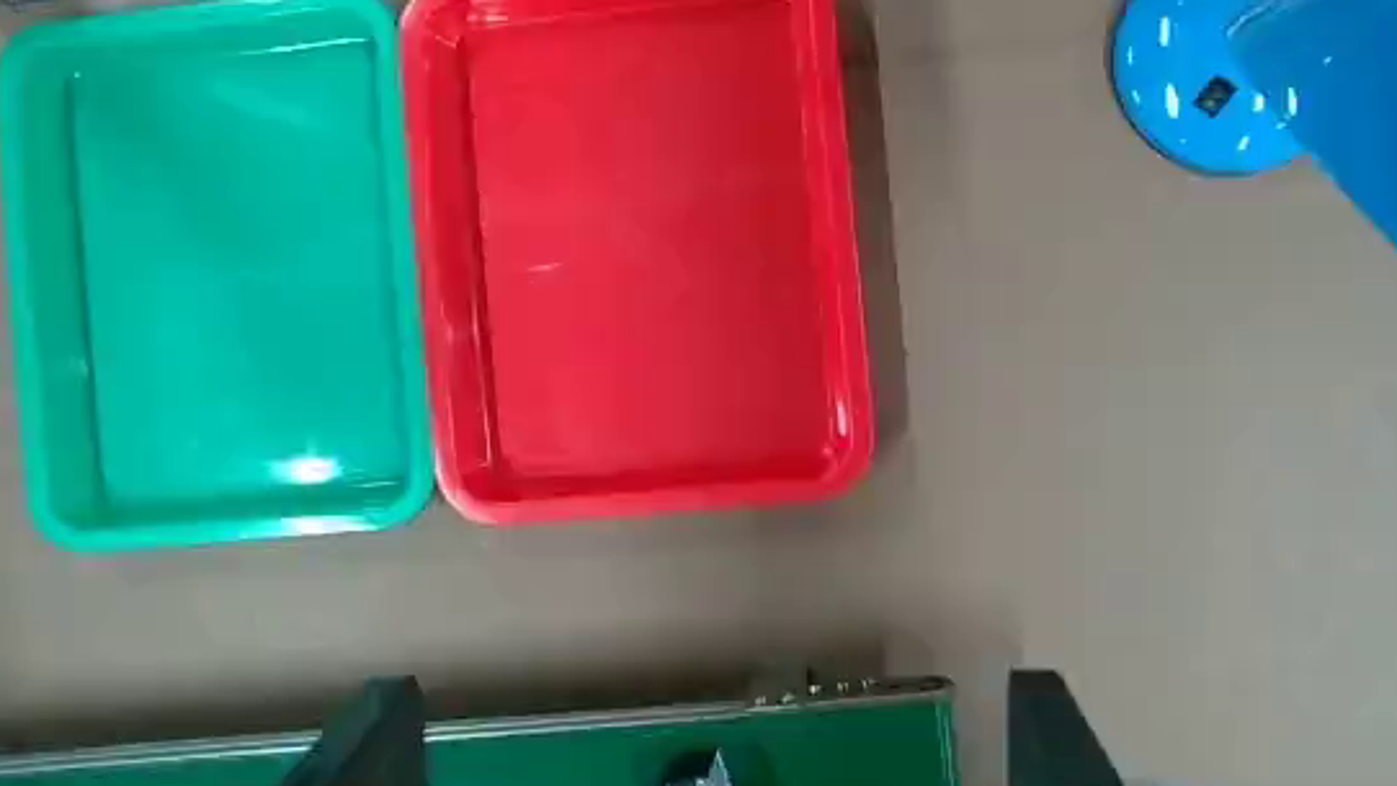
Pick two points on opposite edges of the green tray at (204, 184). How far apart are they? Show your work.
Real span ≈ 32.9 cm
Edge pixels: (190, 7), (233, 539)
Apparent span = √((233 - 190)² + (539 - 7)²) = 534 px
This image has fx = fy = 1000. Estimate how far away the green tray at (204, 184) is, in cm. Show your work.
Depth = focal length × real span / apparent span = 1000 × 32.9 / 534 = 61.6 cm
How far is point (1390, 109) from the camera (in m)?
0.292
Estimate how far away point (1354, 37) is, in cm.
29.9
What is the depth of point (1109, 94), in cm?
60.3
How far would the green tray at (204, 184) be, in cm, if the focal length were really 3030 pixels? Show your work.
Depth = focal length × real span / apparent span = 3030 × 32.9 / 534 = 186.7 cm
